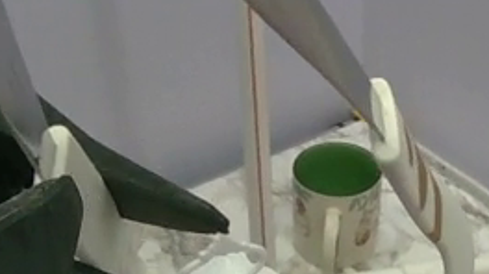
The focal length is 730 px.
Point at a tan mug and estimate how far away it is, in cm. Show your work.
Pixel: (336, 174)
Opposite edges: (337, 143), (337, 271)
Size in pixels = 271 - 143 = 128 px
Physical size ~ 15.2 cm
Distance from the camera = focal length * physical size / size in pixels = 730 * 15.2 / 128 = 86.7 cm
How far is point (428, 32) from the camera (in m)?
0.983
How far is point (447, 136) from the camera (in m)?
1.024
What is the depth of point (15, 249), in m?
0.121
